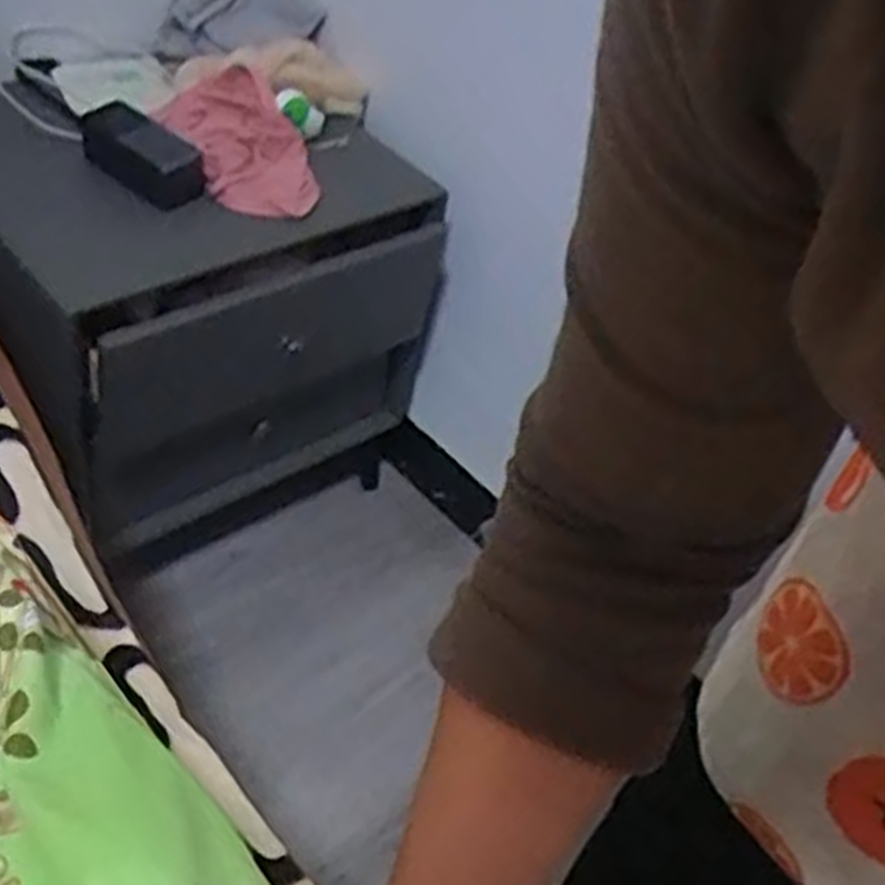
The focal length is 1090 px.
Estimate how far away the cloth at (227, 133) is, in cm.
113.5
